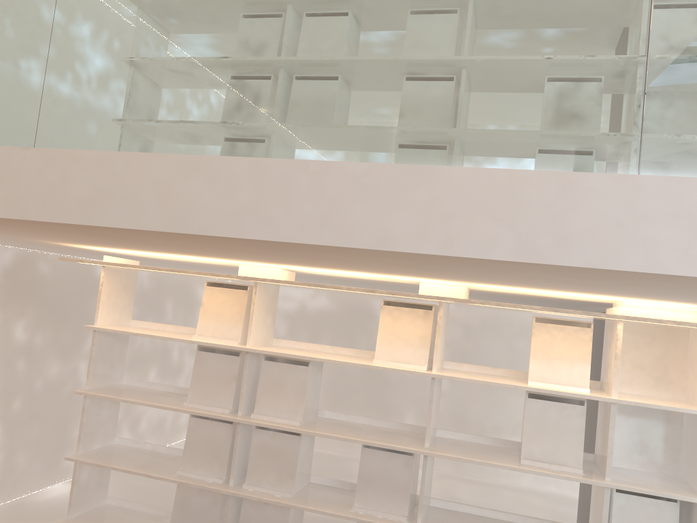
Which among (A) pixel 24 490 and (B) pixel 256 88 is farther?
(A) pixel 24 490

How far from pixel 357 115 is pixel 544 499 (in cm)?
543

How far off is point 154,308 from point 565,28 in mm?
5132

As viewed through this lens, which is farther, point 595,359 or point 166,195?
point 595,359

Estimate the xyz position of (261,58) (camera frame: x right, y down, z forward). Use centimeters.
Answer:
(-26, -60, 178)

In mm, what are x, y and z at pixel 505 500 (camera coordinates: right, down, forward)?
(1504, 2287, 5787)

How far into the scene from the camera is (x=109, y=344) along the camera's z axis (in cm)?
326

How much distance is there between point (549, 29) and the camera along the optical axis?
157cm

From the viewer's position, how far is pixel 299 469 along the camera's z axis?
2.86 m

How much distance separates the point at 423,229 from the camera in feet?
4.90

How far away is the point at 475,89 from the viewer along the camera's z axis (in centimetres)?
160

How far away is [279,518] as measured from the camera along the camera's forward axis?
2833 mm

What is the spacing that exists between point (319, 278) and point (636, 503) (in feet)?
6.83

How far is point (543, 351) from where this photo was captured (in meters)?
2.59

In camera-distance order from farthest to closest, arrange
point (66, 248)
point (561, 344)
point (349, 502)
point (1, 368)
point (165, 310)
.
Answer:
1. point (165, 310)
2. point (1, 368)
3. point (66, 248)
4. point (349, 502)
5. point (561, 344)

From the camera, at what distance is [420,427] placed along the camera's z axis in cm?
294

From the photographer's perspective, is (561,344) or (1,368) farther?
(1,368)

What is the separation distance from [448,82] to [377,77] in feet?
0.65

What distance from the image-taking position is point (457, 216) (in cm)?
147

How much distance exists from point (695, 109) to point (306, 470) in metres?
2.31

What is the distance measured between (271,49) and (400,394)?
5.51m

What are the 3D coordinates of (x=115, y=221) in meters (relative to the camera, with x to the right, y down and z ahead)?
(-0.67, -0.11, 1.73)

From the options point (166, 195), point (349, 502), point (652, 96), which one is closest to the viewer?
point (652, 96)
